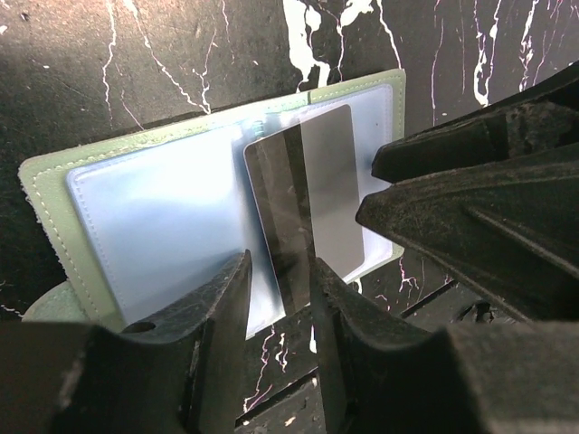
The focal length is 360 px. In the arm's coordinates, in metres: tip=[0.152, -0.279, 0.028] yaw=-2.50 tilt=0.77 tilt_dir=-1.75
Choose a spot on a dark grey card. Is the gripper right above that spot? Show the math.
Dark grey card: pixel (302, 167)
Where the gripper would land: (268, 256)
Offset right in the picture ≈ 0.018 m
Offset up in the picture ≈ 0.037 m
Picture right, in the arm's axes = (cos(yaw), sin(yaw)) = (cos(-2.50), sin(-2.50)) = (-0.801, -0.598)
Picture up, in the arm's axes = (-sin(yaw), cos(yaw)) = (0.598, -0.801)
Move = offset right × picture right + offset up × picture up = 0.018 × (-0.801, -0.598) + 0.037 × (0.598, -0.801) = (0.008, -0.040) m
Target = tip + move = (0.152, -0.279) + (0.008, -0.040) = (0.160, -0.319) m
Distance to move = √(0.008² + (-0.040)²) = 0.041 m
Lined up (within 0.02 m)? 0.041 ≥ 0.02, so no
